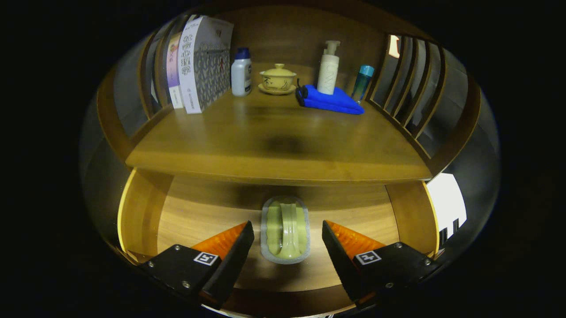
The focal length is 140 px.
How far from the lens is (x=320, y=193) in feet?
0.859

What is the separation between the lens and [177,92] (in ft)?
0.628

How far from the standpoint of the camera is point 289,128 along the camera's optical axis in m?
0.202

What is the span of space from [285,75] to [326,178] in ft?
0.799

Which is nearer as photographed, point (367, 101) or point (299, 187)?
point (299, 187)

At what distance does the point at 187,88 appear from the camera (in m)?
0.165

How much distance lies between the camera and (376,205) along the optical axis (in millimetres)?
252

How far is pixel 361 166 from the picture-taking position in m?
0.165

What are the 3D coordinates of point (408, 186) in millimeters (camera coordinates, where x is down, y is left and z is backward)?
(49, -242, -210)

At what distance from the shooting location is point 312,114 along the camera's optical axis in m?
0.241

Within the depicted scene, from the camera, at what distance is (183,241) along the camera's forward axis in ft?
0.543

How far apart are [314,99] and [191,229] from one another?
0.354 m

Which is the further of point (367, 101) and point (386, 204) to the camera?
point (367, 101)

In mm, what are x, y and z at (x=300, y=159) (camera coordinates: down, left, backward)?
(-7, -15, -162)

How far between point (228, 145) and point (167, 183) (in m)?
0.191

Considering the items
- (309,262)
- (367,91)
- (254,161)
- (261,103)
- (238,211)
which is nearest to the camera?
(254,161)

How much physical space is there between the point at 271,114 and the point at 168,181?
0.254 meters
